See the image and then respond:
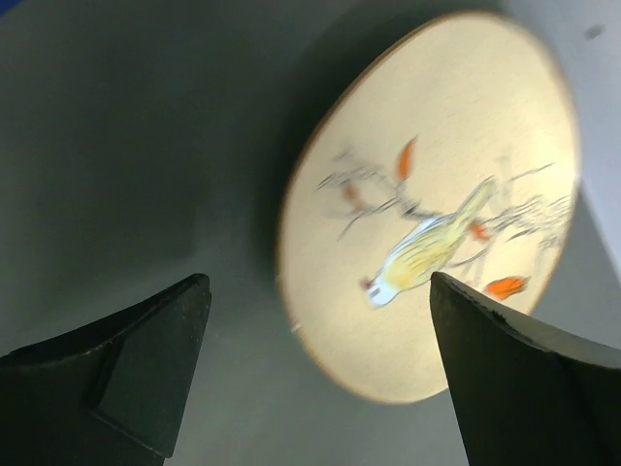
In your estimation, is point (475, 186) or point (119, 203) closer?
point (119, 203)

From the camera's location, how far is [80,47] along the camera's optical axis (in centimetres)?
12.4

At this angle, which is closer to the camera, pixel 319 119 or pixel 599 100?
pixel 319 119

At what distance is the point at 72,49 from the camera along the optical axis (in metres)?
0.123

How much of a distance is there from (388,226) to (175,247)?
10.4 centimetres

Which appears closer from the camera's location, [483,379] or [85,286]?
[483,379]

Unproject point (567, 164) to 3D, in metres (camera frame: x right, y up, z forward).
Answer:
(0.154, 0.042, 0.230)

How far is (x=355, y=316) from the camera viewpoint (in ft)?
0.639

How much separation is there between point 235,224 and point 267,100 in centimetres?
5.4

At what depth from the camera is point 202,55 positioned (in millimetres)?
141

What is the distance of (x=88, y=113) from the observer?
0.426ft

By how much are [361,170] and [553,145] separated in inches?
5.21

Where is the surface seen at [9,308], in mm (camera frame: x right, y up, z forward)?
(-110, -27, 135)

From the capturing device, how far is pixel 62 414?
6.6cm

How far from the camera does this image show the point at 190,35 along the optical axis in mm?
137

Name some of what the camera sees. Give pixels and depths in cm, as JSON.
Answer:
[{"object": "tan plate", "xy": [438, 193], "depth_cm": 20.6}]

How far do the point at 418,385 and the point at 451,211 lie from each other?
103mm

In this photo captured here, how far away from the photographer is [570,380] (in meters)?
0.065
